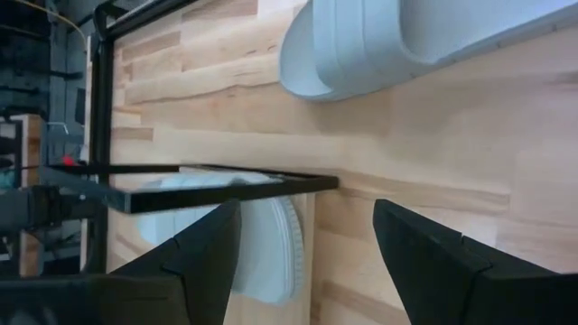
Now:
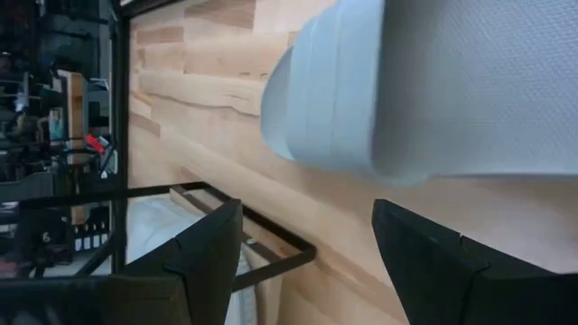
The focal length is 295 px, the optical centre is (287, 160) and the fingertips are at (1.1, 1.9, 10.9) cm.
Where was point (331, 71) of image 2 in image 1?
out of view
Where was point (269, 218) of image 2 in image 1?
[285, 170]
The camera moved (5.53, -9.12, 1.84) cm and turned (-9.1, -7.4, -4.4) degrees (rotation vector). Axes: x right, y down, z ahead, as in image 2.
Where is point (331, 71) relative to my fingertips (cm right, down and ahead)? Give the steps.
Same point in image 1: out of view, so can't triangulate
Depth ≈ 14.1 cm
Right of the camera = (x − centre x) × depth / focal length = (331 − 287) × 14.1 / 295 = 2.1 cm
Down from the camera = (y − centre y) × depth / focal length = (71 − 160) × 14.1 / 295 = -4.3 cm
Offset = (right, down, depth) − fingertips = (2.1, -4.3, 14.1) − (1.1, 1.9, 10.9) = (1.0, -6.2, 3.2) cm
Between the fingers? no
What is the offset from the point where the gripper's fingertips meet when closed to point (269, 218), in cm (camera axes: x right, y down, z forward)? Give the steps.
Same point in image 1: (285, 170)
Lens distortion: small
Corrected for the turn = (285, 170) rotated by (9.1, 7.4, 4.4) degrees = (324, 124)
Parallax in y = 124 − 218 = -94 px
Pixels from centre = 124 − 160 = -36 px
Depth = (focal length × move down − pixels from centre × move ahead) / parallax = (295 × (-9.12) − (-36) × 1.84) / (-94) = (-2690.4 − (-66.24)) / (-94) = -2624.16 / (-94) = 27.9 cm
Right of the camera = (x − centre x) × depth / focal length = (269 − 287) × 27.9 / 295 = -1.7 cm
Down from the camera = (y − centre y) × depth / focal length = (218 − 160) × 27.9 / 295 = 5.5 cm
Offset = (right, down, depth) − fingertips = (-1.7, 5.5, 27.9) − (1.1, 1.9, 10.9) = (-2.8, 3.6, 17.0) cm
Between the fingers? no
